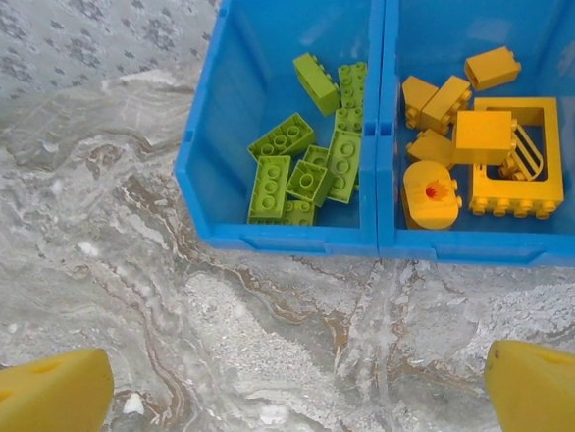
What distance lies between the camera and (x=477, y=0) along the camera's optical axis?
33.0cm

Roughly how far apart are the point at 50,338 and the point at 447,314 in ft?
1.286

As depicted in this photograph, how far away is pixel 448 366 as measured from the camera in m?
0.293

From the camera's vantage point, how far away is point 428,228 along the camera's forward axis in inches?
12.06

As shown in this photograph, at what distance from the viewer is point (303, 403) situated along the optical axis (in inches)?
12.26

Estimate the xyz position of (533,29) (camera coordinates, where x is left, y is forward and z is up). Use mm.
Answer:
(-226, 346, 171)

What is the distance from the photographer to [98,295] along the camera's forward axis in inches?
15.94

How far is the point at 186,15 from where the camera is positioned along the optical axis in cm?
46.5

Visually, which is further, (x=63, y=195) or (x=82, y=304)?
(x=63, y=195)

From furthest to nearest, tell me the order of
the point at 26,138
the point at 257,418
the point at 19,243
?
the point at 26,138
the point at 19,243
the point at 257,418

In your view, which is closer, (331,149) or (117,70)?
(331,149)

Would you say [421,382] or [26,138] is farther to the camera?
[26,138]

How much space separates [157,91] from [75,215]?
187 mm

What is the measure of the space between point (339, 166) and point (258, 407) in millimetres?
223

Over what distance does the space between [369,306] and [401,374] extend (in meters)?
0.058

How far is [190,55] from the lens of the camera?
1.707 ft

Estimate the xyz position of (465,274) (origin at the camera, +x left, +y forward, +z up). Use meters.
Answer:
(-0.149, 0.316, -0.049)

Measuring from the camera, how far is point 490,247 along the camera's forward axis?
267mm

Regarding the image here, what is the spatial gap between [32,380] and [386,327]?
0.283 meters

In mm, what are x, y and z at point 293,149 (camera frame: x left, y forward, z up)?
(-7, 381, 66)

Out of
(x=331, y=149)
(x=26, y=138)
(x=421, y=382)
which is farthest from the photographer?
(x=26, y=138)

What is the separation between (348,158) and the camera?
0.356 metres

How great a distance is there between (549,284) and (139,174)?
426mm
